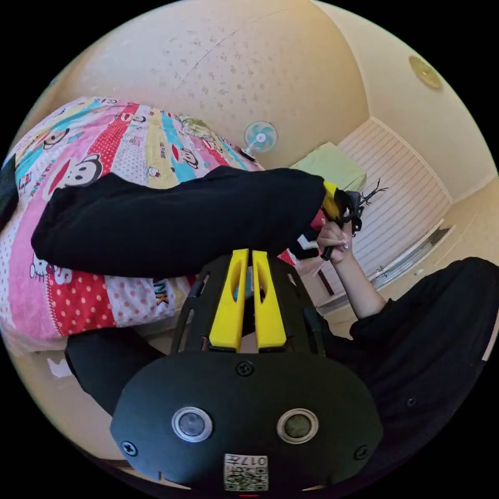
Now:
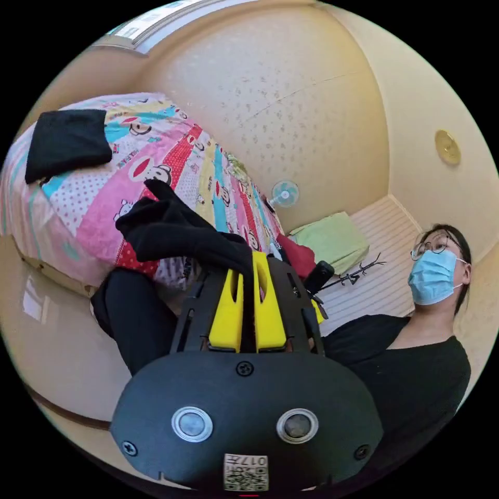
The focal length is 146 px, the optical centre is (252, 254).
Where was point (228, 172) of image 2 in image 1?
[185, 133]
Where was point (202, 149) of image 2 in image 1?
[143, 120]
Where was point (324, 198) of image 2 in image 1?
[304, 132]
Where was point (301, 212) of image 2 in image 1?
[283, 154]
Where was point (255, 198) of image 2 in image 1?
[228, 151]
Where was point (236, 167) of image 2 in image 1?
[193, 125]
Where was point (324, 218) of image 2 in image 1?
[310, 153]
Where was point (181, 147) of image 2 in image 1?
[112, 128]
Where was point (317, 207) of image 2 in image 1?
[299, 143]
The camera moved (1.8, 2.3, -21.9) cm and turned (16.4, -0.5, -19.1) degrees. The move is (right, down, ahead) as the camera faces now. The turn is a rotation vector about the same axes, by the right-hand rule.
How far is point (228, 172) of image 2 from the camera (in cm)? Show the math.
Same point in image 1: (185, 133)
Lens distortion: too large to triangulate
Depth by eye ~ 131.6 cm
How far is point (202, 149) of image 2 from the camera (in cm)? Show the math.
Same point in image 1: (143, 120)
Lens distortion: too large to triangulate
Depth by eye ~ 98.8 cm
